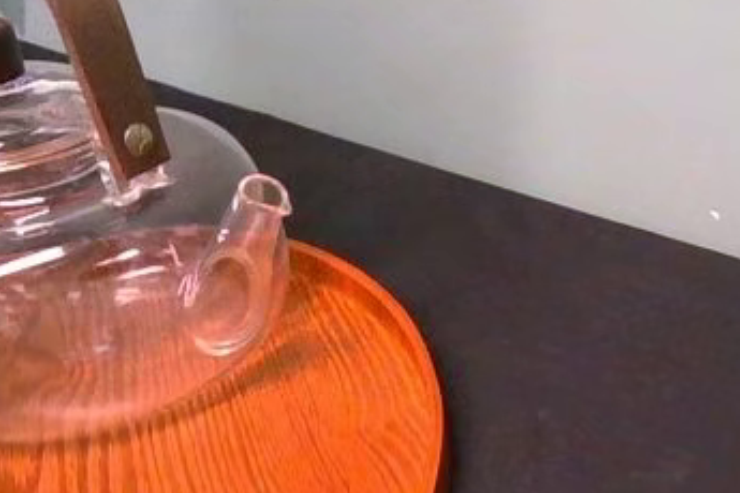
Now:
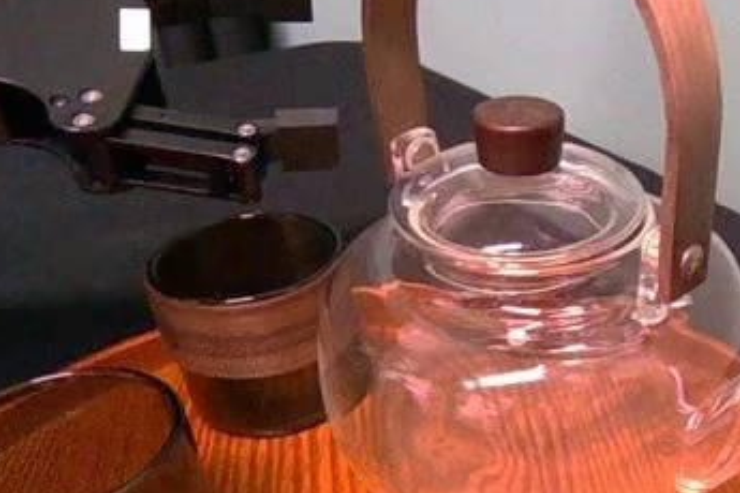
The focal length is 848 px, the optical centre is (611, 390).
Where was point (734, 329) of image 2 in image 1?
[229, 205]
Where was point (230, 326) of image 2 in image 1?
out of view
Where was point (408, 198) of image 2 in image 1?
out of view
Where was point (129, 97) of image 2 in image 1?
out of view
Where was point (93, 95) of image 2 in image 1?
out of view
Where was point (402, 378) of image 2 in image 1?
out of view
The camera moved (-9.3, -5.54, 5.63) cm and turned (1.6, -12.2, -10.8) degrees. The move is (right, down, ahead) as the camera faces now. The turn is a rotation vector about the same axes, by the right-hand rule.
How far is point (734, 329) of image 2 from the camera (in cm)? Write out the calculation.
Match in image 1: (229, 205)
Lens distortion: small
Corrected for the turn = (229, 205) rotated by (-1.6, 12.2, 10.8) degrees = (466, 193)
Parallax in x = 466 - 734 = -268 px
Pixels from centre = 466 - 611 = -145 px
Depth = (focal length * move right - pixels from centre * move ahead) / parallax = (848 * (-9.3) - (-145) * 5.63) / (-268) = (-7886.4 - (-816.35)) / (-268) = -7070.05 / (-268) = 26.4 cm
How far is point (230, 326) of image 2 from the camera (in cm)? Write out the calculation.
Match in image 1: out of view, so can't triangulate
Estimated depth: about 28.4 cm
